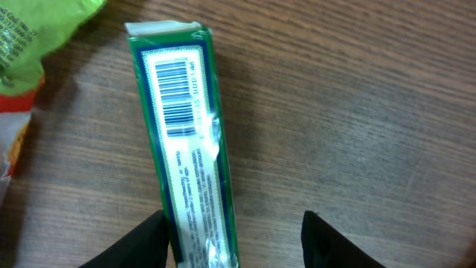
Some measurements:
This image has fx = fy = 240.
(1) Hey, can you tell whether the snack bag seen at (x=40, y=22) is left or right of the gripper in this picture?
Solution: left
(2) Compared with the green snack packet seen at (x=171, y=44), which side is the snack bag seen at (x=40, y=22) on in the image, left or right?
Solution: left
(3) If the gripper moves 2.6 centimetres forward, will its fingertips overshoot the snack bag seen at (x=40, y=22)? Yes or no?
Solution: Yes
